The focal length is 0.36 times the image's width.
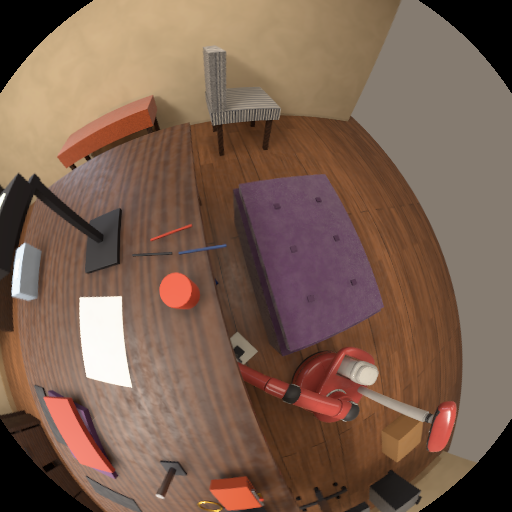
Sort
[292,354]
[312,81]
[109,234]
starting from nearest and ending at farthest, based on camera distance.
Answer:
[109,234] → [292,354] → [312,81]

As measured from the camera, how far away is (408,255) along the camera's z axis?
1.506 meters

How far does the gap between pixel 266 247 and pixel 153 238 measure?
505 mm

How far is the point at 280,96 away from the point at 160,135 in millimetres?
1976

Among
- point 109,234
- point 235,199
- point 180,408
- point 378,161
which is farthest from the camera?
point 378,161

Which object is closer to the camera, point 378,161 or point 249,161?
point 249,161

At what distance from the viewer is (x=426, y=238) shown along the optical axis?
64.03 inches

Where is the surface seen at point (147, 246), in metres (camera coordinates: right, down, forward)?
(-0.379, -0.033, 0.561)

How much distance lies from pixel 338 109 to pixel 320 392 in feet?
11.527

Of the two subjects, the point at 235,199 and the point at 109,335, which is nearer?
the point at 109,335

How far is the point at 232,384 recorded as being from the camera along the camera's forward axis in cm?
44.5

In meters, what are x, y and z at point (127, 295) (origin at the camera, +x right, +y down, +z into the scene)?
(-0.432, 0.133, 0.499)

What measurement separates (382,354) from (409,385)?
66.3 cm

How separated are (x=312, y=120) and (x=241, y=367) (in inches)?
120.69

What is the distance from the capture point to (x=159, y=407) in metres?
0.387

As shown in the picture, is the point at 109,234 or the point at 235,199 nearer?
the point at 109,234

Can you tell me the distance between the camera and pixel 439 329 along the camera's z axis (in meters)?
1.249

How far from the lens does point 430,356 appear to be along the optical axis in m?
1.143

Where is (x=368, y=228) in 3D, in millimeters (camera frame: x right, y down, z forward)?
(1107, -271, 1550)

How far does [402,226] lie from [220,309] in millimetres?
2174

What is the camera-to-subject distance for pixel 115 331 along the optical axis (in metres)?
0.450

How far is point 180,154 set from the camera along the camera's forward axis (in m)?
0.714

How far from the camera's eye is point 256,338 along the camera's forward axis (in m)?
1.172
